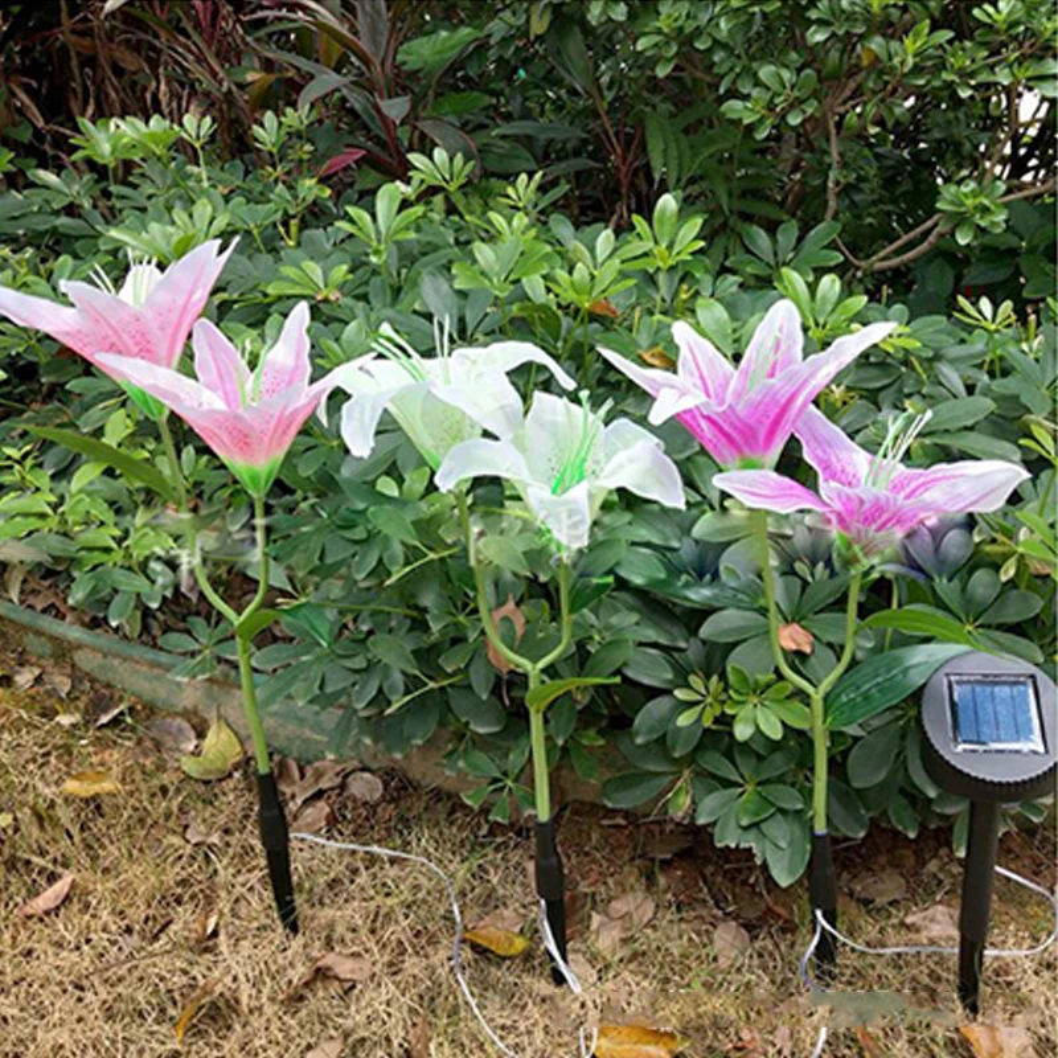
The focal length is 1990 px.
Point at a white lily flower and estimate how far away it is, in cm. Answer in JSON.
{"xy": [569, 464], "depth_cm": 116.7}
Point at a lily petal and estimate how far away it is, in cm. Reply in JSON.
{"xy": [802, 389], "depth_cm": 113.6}
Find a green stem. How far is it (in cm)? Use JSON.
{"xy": [802, 683], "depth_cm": 122.9}
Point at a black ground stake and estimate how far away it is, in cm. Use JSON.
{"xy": [277, 849], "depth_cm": 135.5}
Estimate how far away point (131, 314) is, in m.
1.187
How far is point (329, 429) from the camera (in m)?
1.496
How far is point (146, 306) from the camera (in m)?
1.191
